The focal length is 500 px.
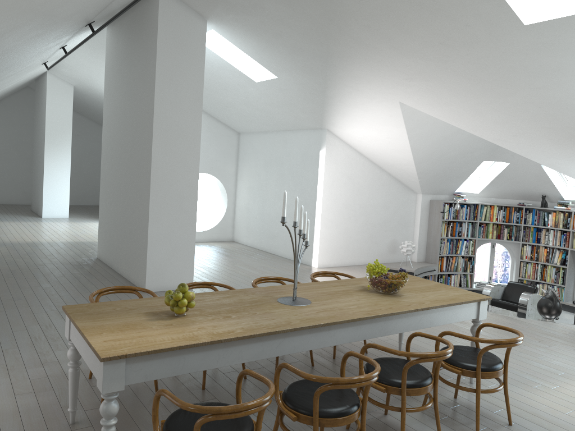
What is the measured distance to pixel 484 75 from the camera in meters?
5.55

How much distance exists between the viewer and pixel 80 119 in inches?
723

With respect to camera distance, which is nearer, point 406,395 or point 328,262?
point 406,395

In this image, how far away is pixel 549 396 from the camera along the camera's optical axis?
4299mm

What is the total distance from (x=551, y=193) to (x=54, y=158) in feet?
42.0

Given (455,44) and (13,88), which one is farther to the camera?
(13,88)

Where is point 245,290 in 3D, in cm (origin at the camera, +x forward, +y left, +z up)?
(406, 35, -74)

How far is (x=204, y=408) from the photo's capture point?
2223 millimetres

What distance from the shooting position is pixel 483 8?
4541 millimetres

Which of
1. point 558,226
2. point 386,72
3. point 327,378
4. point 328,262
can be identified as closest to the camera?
point 327,378

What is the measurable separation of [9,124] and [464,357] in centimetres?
1764

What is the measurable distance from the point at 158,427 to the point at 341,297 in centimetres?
193

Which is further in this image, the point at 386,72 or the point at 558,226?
the point at 558,226

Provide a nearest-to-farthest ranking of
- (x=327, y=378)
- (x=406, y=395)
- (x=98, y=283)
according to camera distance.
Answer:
(x=327, y=378) → (x=406, y=395) → (x=98, y=283)

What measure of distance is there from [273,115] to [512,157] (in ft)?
15.7

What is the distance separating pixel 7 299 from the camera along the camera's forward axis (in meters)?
6.12

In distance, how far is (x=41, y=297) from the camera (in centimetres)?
629

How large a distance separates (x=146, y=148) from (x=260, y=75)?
2486 millimetres

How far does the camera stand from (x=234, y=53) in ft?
26.8

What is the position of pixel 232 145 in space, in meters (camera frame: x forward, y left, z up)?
(11.89, 1.32, 1.33)

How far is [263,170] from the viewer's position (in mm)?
11029

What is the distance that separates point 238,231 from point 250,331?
892 cm

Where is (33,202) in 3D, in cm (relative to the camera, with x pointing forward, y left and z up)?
(1567, 800, -7)
